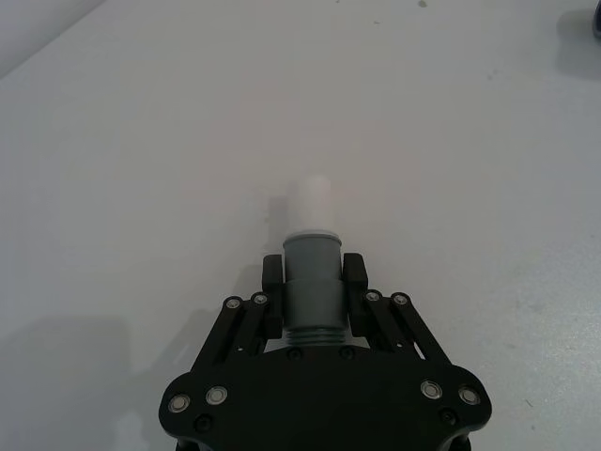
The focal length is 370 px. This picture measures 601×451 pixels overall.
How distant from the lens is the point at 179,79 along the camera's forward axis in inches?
8.87

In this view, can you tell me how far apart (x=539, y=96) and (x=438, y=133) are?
0.203 feet

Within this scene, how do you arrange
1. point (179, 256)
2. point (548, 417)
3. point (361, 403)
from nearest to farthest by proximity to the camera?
point (361, 403) → point (548, 417) → point (179, 256)

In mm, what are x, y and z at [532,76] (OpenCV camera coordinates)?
(130, -84, 204)

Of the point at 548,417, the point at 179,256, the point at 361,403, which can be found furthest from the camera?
the point at 179,256

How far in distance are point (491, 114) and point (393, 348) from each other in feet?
0.47

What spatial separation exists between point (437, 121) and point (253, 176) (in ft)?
0.34

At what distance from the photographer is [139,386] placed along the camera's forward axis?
170 millimetres

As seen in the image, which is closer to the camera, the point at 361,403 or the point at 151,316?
the point at 361,403

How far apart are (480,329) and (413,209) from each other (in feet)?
0.20

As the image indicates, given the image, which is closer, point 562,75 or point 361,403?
point 361,403

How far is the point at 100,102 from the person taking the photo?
22.6 centimetres

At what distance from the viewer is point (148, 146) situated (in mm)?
213

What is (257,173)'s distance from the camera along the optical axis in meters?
0.20

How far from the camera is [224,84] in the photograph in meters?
0.22

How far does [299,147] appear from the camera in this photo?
20.1cm

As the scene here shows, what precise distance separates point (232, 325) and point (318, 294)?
0.04 m

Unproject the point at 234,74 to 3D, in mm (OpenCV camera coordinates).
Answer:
(-39, -92, 222)

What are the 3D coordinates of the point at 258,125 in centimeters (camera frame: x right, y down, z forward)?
(-2.3, -5.8, 21.1)

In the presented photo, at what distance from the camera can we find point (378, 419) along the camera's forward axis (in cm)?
9.3

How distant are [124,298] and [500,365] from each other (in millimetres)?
178

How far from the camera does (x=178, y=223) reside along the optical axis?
19.7 cm

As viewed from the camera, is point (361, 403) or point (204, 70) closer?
point (361, 403)
